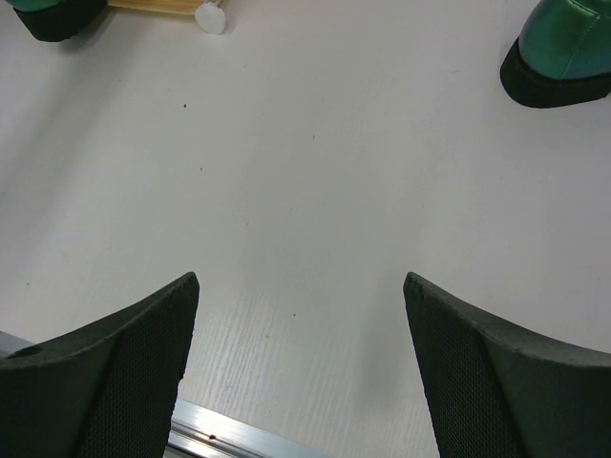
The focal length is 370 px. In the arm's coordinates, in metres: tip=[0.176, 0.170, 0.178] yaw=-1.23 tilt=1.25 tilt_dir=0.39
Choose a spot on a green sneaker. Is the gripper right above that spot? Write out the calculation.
Green sneaker: at (557, 66)
Where the gripper would land: (331, 332)
Offset right in the picture: about 0.202 m
Offset up in the picture: about 0.207 m
Picture right, in the arm's axes = (cos(yaw), sin(yaw)) = (cos(-1.23), sin(-1.23)) = (0.334, -0.942)
Picture up, in the arm's axes = (-sin(yaw), cos(yaw)) = (0.942, 0.334)
Move = offset right * picture right + offset up * picture up = 0.202 * (0.334, -0.942) + 0.207 * (0.942, 0.334) = (0.262, -0.121) m
Goal = tip + move = (0.176, 0.170) + (0.262, -0.121) = (0.438, 0.049) m
Distance to move = sqrt(0.262^2 + (-0.121)^2) = 0.289 m
Lined up (within 0.02 m)? 0.289 >= 0.02, so no
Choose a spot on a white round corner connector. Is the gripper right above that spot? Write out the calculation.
White round corner connector: at (211, 18)
Where the gripper would land: (331, 332)
Offset right in the picture: about -0.126 m
Offset up in the picture: about 0.356 m
Picture right, in the arm's axes = (cos(yaw), sin(yaw)) = (cos(-1.23), sin(-1.23)) = (0.334, -0.942)
Picture up, in the arm's axes = (-sin(yaw), cos(yaw)) = (0.942, 0.334)
Move = offset right * picture right + offset up * picture up = -0.126 * (0.334, -0.942) + 0.356 * (0.942, 0.334) = (0.293, 0.238) m
Goal = tip + move = (0.176, 0.170) + (0.293, 0.238) = (0.469, 0.408) m
Distance to move = sqrt(0.293^2 + 0.238^2) = 0.377 m
Lined up (within 0.02 m)? 0.377 >= 0.02, so no
